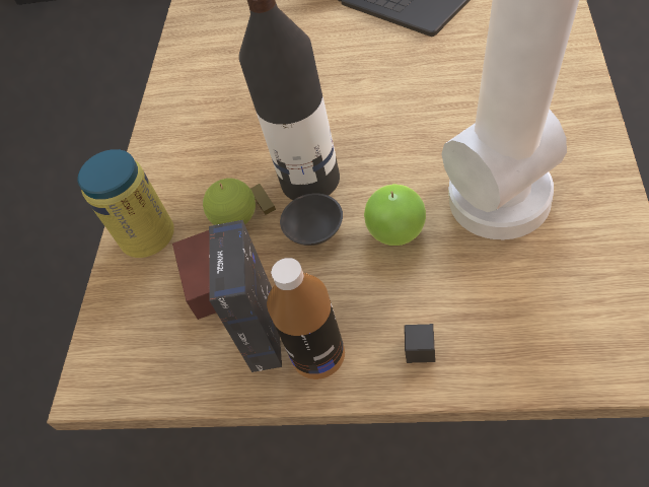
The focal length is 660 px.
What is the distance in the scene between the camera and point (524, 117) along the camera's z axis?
70.4cm

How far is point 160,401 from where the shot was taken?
0.803 m

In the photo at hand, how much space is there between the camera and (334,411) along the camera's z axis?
759mm

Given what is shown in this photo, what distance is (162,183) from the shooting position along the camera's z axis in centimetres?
101.6

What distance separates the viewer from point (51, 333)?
1.797 meters

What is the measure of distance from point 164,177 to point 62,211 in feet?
3.855

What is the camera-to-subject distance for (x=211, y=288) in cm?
67.6

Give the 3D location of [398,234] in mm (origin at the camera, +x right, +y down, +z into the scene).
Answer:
(93, -11, 832)

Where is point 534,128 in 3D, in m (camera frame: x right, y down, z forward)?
(0.232, -0.127, 0.727)

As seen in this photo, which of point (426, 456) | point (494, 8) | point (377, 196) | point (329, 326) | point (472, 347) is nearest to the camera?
point (494, 8)

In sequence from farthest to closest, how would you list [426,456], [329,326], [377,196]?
[426,456], [377,196], [329,326]

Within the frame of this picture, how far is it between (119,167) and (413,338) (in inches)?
16.63

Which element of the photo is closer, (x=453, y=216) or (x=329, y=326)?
(x=329, y=326)

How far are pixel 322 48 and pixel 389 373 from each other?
0.618 meters

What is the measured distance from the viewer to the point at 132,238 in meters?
0.894

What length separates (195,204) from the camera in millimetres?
980

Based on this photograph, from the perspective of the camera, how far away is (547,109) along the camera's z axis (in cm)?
71.5

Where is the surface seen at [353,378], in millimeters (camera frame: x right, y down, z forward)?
(34, 159, 778)

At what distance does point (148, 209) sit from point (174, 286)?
0.358 feet

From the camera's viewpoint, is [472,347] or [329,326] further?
[472,347]

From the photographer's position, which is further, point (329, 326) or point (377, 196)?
point (377, 196)

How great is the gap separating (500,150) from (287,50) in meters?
0.269

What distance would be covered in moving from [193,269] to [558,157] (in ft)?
1.558
